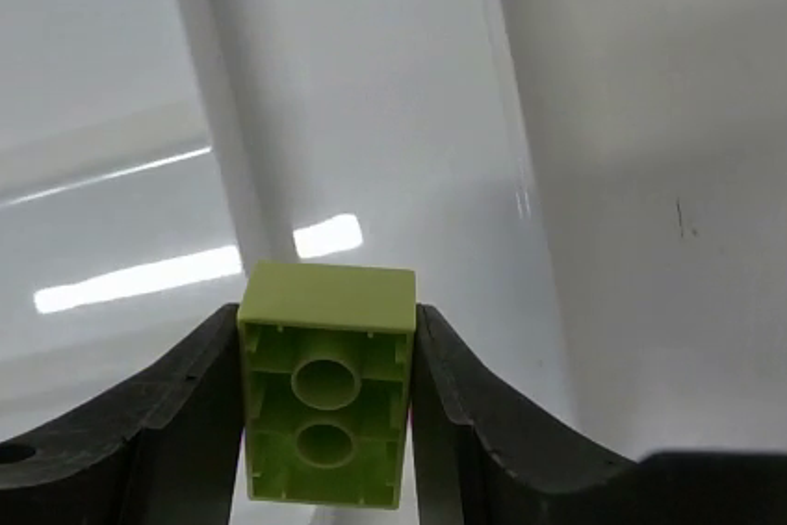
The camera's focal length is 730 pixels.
[request] you're the gripper. is the green brick less than 1 cm from your fingertips?
[reply] no
